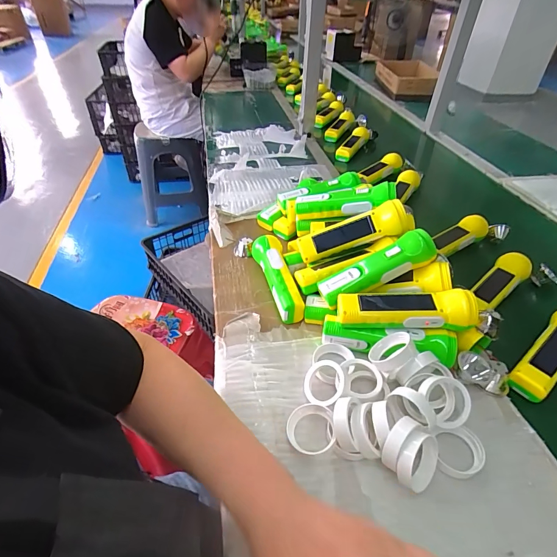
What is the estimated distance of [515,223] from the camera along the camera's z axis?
72.1 centimetres

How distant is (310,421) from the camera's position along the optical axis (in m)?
0.388

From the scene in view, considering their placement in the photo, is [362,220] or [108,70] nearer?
[362,220]

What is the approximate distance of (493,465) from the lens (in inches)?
13.84

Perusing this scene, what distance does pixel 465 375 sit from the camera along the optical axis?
41.5 centimetres

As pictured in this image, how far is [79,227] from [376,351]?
1691mm

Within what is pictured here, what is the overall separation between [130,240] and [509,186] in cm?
153.8

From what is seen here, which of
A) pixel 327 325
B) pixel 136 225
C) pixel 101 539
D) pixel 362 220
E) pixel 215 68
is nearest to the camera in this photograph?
pixel 101 539

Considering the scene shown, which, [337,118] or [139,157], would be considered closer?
[337,118]

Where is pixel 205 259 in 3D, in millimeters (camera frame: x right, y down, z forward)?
(-308, -79, 1475)

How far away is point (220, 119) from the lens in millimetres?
1249

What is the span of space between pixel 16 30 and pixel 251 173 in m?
1.894

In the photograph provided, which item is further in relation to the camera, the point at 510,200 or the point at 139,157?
the point at 139,157

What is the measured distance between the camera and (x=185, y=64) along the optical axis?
1070 millimetres

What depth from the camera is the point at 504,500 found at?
1.083 feet

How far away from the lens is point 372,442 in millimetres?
355

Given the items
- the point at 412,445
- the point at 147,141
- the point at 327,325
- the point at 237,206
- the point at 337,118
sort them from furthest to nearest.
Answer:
the point at 147,141 > the point at 337,118 > the point at 237,206 > the point at 327,325 > the point at 412,445

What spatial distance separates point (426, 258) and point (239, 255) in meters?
0.308

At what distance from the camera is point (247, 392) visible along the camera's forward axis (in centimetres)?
41.1

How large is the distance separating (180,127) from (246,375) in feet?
3.883

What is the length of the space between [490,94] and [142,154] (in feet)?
6.109

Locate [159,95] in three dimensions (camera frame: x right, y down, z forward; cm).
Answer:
(-40.7, -62.5, 119.0)

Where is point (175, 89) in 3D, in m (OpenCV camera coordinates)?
(-0.344, -0.635, 1.169)
